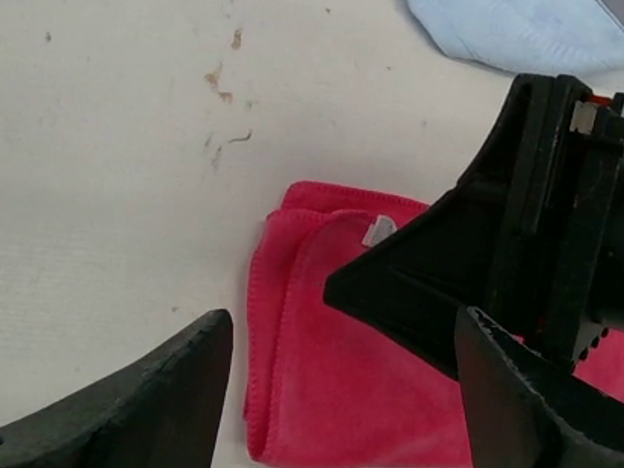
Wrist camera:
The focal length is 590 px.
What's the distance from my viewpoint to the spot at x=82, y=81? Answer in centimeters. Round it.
35 centimeters

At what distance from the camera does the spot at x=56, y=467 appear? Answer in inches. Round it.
3 inches

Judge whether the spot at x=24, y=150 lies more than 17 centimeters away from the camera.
yes

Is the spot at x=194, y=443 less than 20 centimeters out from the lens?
yes

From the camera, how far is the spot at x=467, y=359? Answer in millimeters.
132 millimeters

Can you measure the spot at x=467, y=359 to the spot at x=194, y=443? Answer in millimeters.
61 millimeters

